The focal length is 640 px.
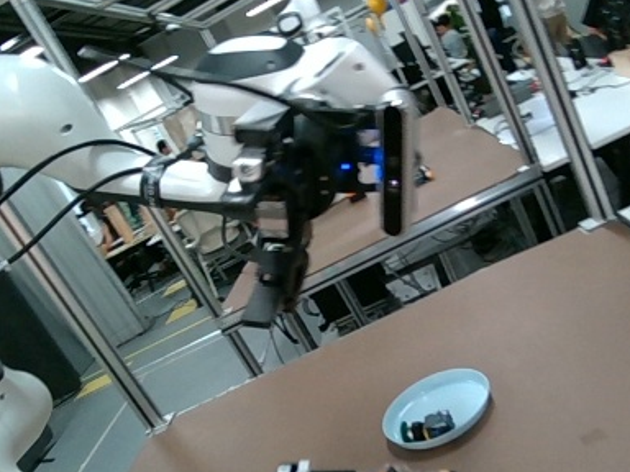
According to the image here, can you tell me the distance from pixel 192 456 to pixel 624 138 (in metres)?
1.652

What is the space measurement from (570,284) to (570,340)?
0.205m

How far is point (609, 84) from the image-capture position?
2.607 meters

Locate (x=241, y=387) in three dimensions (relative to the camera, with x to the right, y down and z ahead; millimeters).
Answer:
(-174, 366, 1524)

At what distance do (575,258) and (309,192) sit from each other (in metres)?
0.907

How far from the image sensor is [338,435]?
1093 mm

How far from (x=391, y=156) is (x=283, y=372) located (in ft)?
3.477

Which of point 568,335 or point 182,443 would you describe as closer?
point 568,335

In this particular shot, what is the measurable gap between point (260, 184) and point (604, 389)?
603mm

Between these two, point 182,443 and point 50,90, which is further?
point 182,443

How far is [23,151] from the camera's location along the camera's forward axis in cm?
65.1

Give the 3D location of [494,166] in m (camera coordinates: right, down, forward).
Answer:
(0.650, -0.251, 2.279)

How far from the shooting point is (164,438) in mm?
1489

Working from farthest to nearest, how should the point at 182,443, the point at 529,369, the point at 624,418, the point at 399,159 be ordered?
the point at 182,443
the point at 529,369
the point at 624,418
the point at 399,159

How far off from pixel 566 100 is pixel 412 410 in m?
0.726

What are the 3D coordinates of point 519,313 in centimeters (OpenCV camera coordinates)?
(38.6, 14.6, 116.4)

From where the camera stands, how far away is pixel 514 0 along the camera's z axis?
125.2cm

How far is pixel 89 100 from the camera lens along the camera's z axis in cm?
67.6

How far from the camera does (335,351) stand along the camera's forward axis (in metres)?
1.438

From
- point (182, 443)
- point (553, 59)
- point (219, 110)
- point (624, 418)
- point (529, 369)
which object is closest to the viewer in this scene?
point (219, 110)

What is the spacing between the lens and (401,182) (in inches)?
19.79

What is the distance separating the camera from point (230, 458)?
4.010ft

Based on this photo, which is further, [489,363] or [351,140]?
[489,363]
